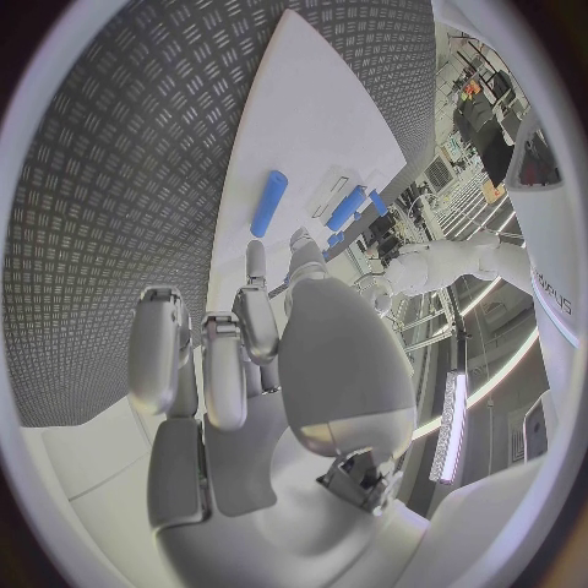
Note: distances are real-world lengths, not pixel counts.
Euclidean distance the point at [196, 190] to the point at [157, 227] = 3cm
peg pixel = [270, 203]
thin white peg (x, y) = no thin white peg in this image
